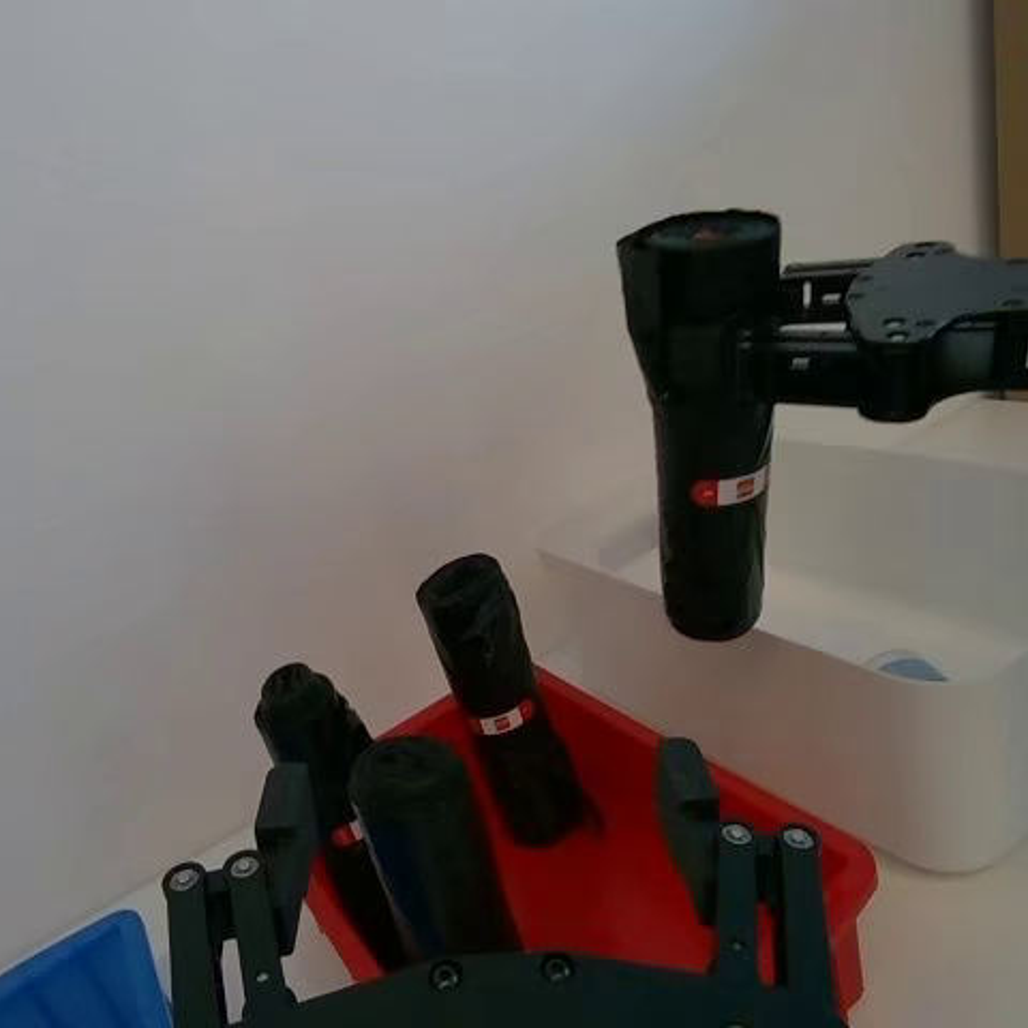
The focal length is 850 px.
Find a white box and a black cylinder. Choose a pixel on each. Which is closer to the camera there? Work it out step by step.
White box: at (975, 566), depth ≈ 48.8 cm
Black cylinder: at (410, 782), depth ≈ 27.2 cm
Depths: 27.2 < 48.8
Closer: black cylinder
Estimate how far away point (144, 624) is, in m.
0.485
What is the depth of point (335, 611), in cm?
54.3
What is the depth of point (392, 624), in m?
0.567
